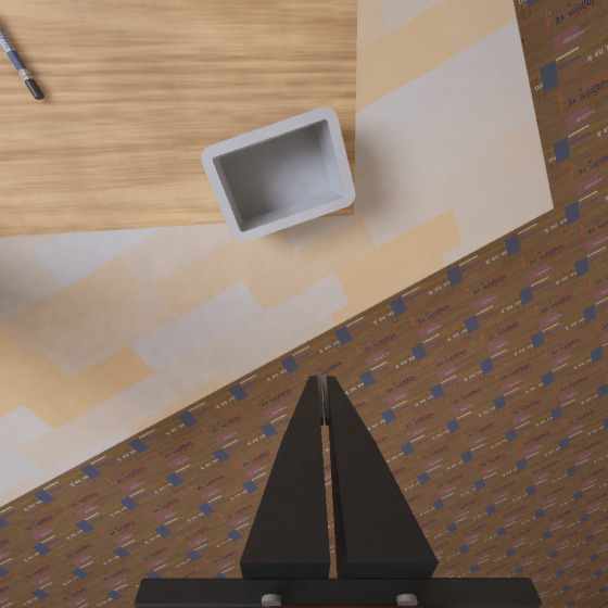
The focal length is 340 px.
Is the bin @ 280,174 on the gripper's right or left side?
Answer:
left
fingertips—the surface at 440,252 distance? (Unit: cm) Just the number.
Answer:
25.5
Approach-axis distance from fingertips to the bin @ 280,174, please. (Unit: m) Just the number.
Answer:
0.203
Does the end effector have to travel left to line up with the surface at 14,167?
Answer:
yep
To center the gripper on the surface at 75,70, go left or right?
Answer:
left
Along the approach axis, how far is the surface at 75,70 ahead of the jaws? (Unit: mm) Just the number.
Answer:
199
